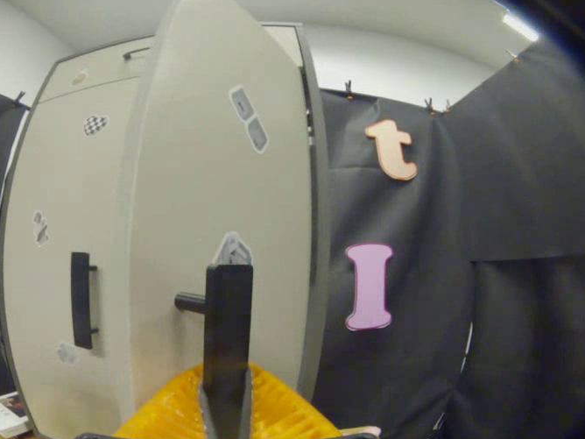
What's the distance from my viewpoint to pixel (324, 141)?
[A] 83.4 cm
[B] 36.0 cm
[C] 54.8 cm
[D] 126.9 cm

[B]

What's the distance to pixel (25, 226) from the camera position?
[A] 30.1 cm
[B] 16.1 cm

[A]

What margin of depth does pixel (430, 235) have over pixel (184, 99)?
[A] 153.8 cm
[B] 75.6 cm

[B]

